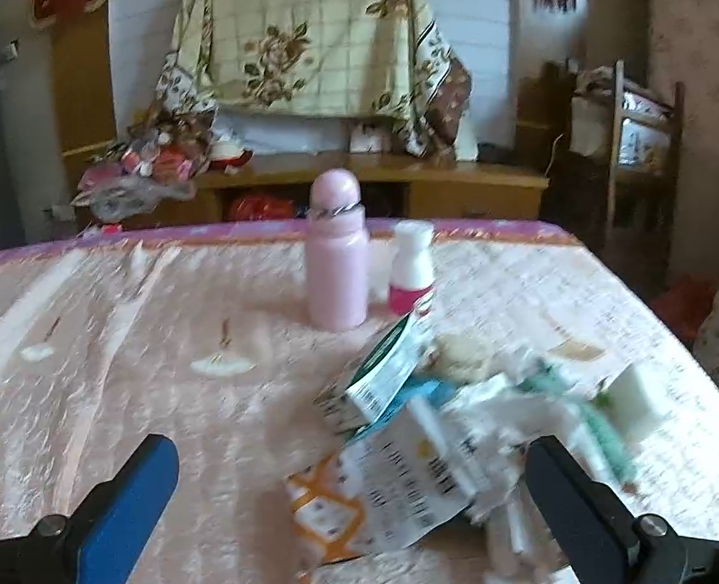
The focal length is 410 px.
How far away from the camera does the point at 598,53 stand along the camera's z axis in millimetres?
1411

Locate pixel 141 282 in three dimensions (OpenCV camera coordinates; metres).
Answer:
(-0.328, -0.020, 0.556)

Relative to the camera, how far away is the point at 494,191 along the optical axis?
1.429 metres

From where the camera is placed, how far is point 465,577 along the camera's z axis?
0.668ft

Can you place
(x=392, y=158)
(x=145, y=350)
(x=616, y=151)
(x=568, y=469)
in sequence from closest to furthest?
1. (x=568, y=469)
2. (x=145, y=350)
3. (x=616, y=151)
4. (x=392, y=158)

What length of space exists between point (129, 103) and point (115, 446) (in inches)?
66.69

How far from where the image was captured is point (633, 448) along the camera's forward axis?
0.273 meters

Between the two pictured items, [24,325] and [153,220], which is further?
[153,220]

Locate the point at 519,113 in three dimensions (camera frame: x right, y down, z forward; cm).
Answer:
(70.4, -79.2, 157.8)

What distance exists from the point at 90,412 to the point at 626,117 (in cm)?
165.7

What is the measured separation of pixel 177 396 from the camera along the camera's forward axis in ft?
1.146

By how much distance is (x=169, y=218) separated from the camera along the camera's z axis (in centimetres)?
134.1

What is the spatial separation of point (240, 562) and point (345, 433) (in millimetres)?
137

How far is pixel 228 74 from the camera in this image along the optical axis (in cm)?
136.6

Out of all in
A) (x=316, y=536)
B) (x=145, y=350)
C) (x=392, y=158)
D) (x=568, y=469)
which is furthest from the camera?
(x=392, y=158)

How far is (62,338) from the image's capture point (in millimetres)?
428

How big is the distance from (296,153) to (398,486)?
1.616 metres

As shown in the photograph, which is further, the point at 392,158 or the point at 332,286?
the point at 392,158

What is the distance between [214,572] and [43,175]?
2.153 meters

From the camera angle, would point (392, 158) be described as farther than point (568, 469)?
Yes

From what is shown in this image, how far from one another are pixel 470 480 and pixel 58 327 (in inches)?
21.31

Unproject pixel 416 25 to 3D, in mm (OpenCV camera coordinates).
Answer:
(213, -988, 1265)

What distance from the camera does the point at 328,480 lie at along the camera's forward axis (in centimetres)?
24.2
